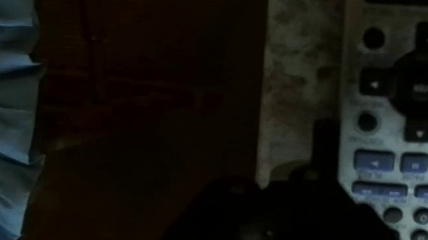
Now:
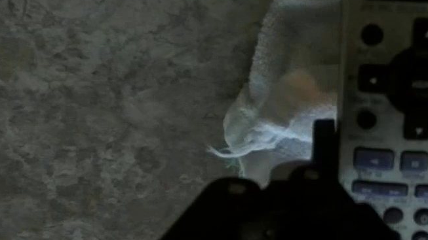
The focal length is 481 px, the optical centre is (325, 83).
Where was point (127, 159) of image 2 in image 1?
out of view
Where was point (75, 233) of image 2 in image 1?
out of view
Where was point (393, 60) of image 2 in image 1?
moved
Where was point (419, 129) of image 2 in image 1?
moved
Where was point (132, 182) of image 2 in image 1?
out of view
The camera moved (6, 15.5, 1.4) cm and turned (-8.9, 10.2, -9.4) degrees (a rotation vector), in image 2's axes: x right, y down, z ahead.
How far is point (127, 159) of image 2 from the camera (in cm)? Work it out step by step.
Match in image 1: out of view, so can't triangulate
Depth: about 26.1 cm
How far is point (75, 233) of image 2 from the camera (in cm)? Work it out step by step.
Match in image 1: out of view, so can't triangulate
Depth: about 27.9 cm
